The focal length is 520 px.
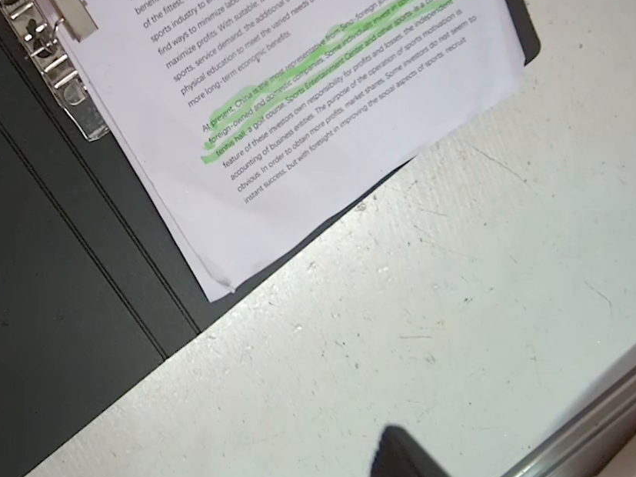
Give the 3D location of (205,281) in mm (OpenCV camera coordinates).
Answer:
(-56, 20, 252)

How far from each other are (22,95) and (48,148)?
24 mm

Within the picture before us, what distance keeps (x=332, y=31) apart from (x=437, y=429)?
0.752 ft

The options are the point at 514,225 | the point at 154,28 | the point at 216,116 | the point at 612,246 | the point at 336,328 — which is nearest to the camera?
the point at 154,28

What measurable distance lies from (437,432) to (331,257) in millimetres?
133

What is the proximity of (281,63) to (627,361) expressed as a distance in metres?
0.309

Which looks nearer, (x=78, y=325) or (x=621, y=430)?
(x=78, y=325)

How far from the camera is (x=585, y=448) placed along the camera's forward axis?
0.422 m

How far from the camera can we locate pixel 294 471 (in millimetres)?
311

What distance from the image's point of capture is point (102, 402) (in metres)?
0.241

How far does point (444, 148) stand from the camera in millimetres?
307

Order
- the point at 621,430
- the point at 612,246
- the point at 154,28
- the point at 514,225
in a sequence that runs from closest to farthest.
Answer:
1. the point at 154,28
2. the point at 514,225
3. the point at 612,246
4. the point at 621,430

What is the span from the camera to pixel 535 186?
345 millimetres

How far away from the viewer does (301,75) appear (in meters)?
0.251

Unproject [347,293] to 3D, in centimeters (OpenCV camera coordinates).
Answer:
(1.2, 2.6, 29.9)

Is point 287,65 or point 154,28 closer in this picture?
point 154,28

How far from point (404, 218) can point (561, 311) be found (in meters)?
0.133

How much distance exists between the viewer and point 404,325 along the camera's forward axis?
1.060ft

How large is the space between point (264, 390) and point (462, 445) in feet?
0.465

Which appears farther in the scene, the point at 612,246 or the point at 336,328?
the point at 612,246

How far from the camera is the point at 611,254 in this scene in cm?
38.9

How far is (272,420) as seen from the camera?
29.5 centimetres

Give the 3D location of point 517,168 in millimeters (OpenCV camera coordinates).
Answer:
(106, -40, 335)
